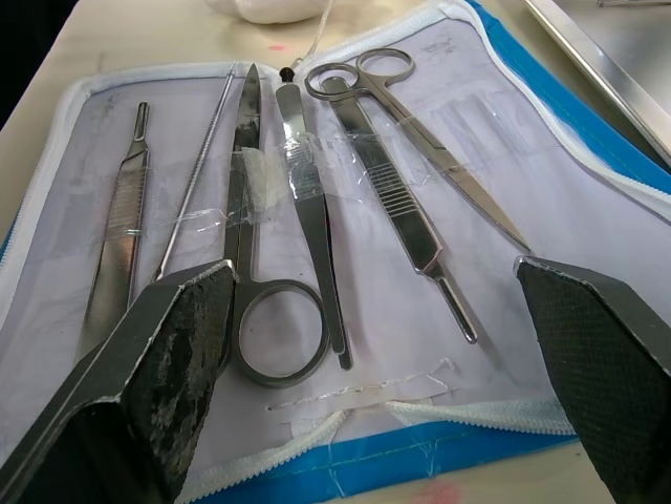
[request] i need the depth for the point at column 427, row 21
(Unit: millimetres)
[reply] 194
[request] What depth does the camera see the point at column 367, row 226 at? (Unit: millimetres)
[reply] 118
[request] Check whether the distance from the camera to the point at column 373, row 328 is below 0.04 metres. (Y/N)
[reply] N
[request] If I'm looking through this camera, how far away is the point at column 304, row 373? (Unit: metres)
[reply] 0.091
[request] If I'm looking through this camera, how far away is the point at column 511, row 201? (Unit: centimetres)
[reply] 11.9
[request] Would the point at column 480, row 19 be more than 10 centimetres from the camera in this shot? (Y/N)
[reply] Y
